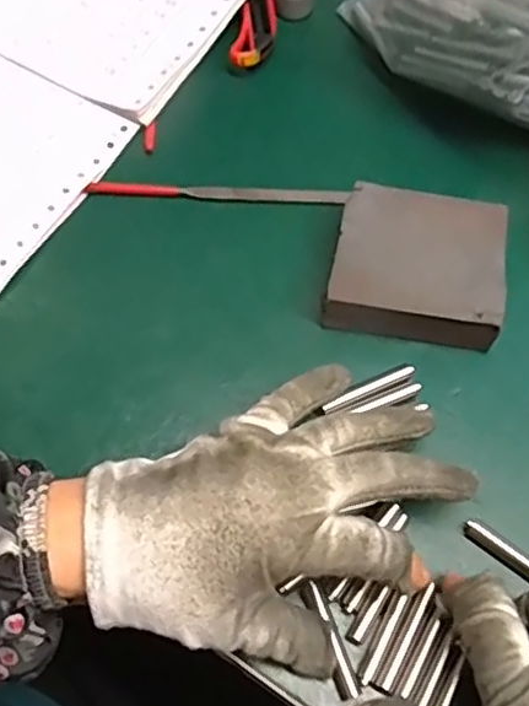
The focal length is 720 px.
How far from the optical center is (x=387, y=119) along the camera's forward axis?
0.432 m

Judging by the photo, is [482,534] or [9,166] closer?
[482,534]

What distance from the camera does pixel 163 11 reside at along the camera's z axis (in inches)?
17.45

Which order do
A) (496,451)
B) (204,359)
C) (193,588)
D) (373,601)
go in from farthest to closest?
(204,359) → (496,451) → (373,601) → (193,588)

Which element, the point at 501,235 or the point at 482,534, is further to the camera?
the point at 501,235

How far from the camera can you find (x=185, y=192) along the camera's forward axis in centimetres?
38.8

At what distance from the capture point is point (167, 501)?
256 mm

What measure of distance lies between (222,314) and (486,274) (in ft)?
0.427

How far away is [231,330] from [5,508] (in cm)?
15.7

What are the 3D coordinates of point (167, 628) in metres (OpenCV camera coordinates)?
(-0.035, 0.099, 0.248)

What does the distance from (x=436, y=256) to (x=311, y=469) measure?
0.434 feet

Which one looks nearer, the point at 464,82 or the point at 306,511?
the point at 306,511

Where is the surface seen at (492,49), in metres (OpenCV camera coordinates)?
(0.108, -0.141, 0.360)

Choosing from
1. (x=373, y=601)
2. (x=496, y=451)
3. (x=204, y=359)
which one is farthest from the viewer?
(x=204, y=359)

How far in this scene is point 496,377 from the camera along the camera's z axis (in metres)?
0.344

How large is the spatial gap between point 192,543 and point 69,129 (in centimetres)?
24.9

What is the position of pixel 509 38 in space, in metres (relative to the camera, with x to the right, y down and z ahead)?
(0.114, -0.143, 0.354)

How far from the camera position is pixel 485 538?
0.299 meters

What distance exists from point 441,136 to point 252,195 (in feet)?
0.393

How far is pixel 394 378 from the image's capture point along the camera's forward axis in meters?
0.334

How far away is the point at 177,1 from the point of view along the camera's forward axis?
448 mm

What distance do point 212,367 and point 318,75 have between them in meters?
0.188

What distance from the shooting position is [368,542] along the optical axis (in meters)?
0.257
